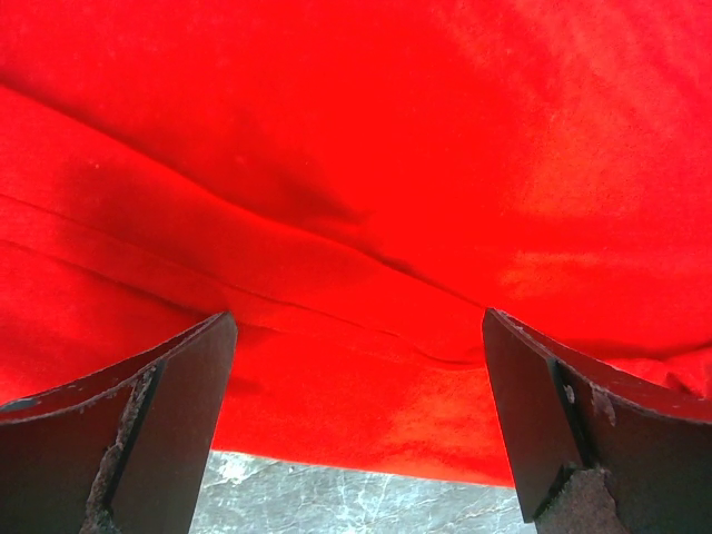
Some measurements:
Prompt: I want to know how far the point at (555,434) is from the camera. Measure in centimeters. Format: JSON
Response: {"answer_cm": 9.3}

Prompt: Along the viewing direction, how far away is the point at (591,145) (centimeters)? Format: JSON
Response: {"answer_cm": 21.1}

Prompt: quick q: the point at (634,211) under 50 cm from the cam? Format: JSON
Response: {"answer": true}

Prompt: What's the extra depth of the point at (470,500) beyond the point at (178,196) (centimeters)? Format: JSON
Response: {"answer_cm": 8.8}

